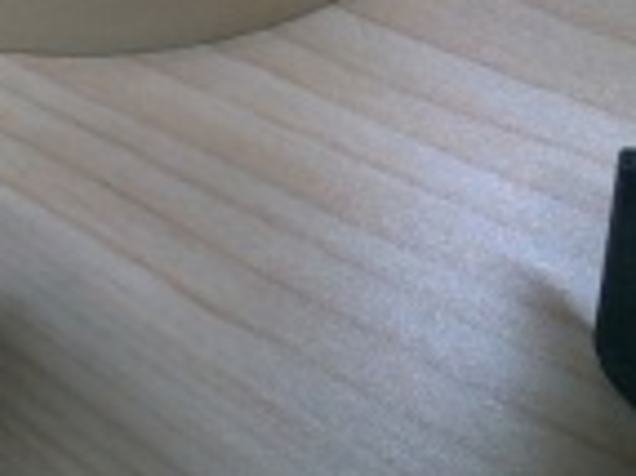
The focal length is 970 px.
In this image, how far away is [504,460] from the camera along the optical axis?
0.343 feet

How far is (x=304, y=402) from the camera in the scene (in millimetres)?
105

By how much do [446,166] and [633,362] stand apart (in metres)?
0.032

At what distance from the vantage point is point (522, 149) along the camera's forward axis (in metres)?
0.121

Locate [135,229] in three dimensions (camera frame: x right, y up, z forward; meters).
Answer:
(-0.021, 0.001, 0.111)

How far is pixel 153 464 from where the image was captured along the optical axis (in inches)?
3.94

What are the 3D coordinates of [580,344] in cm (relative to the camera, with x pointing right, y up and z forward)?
(2.8, -1.1, 11.1)

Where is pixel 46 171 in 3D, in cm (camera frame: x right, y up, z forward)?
(-3.2, 0.8, 11.2)

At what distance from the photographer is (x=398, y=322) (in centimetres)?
11.0

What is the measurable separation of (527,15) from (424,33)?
0.014 meters

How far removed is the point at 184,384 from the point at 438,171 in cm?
4.0

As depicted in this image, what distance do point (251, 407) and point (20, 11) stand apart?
5.3 cm

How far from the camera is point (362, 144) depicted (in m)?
0.119

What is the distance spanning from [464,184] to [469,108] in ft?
0.035

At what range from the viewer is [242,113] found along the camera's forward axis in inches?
4.67

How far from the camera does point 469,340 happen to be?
0.360 ft

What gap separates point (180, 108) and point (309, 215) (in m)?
0.021

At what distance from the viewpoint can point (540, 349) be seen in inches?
4.34
